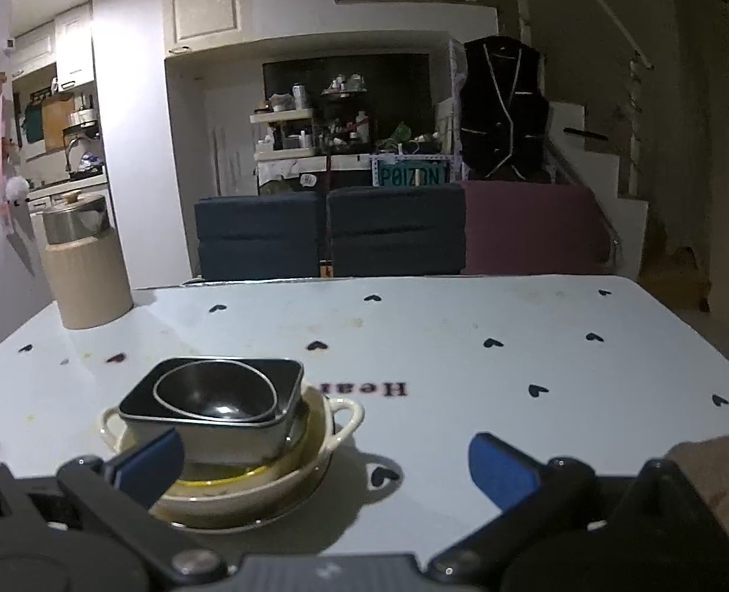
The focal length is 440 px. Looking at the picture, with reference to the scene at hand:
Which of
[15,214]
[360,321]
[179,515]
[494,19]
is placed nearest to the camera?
[179,515]

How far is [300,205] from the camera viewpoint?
3.754 feet

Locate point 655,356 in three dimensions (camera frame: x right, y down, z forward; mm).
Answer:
(427, 78, 540)

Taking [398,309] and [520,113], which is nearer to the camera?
[398,309]

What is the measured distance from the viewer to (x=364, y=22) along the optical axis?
73.63 inches

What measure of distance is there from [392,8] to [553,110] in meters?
0.94

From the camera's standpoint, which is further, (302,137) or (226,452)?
(302,137)

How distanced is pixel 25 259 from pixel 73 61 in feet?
5.26

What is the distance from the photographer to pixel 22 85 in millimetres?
2335

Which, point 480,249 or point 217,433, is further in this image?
point 480,249

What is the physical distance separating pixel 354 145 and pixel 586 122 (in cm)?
127.1

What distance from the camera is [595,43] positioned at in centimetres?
186.5

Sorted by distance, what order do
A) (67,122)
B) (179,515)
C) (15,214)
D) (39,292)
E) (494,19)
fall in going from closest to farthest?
(179,515) → (15,214) → (39,292) → (494,19) → (67,122)

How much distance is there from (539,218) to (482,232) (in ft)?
1.02

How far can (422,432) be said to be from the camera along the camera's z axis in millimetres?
433

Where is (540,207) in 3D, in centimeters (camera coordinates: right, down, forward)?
(85.5, -43.7, 200.3)

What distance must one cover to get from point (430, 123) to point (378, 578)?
2646 millimetres

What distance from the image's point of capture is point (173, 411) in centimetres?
31.7

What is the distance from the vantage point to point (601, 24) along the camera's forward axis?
1819mm

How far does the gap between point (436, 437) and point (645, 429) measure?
244 millimetres

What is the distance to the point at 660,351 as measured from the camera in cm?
55.0

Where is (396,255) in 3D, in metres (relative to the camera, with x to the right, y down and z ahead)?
(0.092, -0.115, 1.246)

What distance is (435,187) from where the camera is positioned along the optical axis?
1.21 metres
